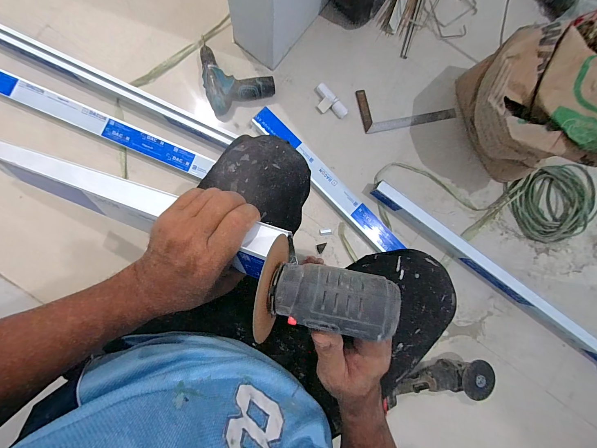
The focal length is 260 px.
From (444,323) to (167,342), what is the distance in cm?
35.0

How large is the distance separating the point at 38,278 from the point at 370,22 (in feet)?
3.94

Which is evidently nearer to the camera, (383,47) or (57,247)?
(57,247)

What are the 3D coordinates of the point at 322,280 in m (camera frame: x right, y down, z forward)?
(0.019, 0.044, 0.205)

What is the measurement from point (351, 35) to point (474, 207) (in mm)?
650

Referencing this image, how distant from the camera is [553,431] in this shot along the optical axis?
2.620ft

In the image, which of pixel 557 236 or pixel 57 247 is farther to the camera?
pixel 557 236

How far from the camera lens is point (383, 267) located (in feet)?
1.25

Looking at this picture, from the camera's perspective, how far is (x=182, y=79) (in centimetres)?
74.8

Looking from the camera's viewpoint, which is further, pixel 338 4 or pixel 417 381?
pixel 338 4

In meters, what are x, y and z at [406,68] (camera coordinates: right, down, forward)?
(0.338, -0.485, 0.818)

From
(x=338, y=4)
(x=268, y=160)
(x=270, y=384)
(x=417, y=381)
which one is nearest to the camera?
(x=270, y=384)

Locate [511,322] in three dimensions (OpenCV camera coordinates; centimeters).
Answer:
(64.9, 29.9, 79.8)

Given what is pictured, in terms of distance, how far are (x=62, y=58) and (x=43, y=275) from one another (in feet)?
1.91

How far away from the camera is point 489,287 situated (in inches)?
31.43

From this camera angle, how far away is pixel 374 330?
0.640ft

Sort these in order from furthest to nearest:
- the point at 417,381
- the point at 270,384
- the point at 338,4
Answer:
the point at 338,4 > the point at 417,381 > the point at 270,384

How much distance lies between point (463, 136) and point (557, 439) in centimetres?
95.5

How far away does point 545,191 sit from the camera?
0.82 meters

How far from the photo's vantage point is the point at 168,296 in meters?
0.26

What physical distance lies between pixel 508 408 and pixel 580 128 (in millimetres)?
887

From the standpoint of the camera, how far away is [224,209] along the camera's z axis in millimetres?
240

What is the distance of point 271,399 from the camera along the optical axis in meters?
0.28
